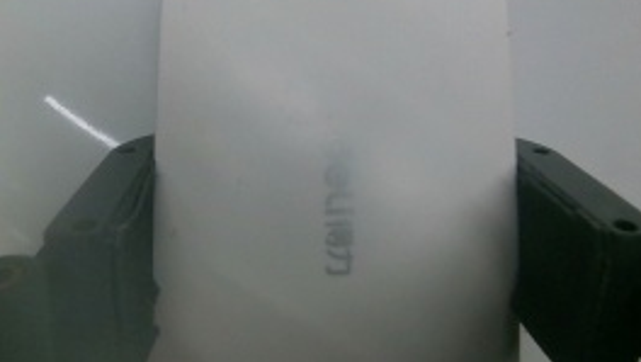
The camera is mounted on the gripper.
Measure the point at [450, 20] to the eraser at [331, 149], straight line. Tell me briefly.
My estimate is 30 mm.
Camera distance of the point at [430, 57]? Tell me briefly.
88 mm.
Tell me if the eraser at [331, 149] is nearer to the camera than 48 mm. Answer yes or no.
No.
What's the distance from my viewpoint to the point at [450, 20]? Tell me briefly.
Depth: 89 mm.
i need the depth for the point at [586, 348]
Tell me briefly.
It's about 77 mm away.
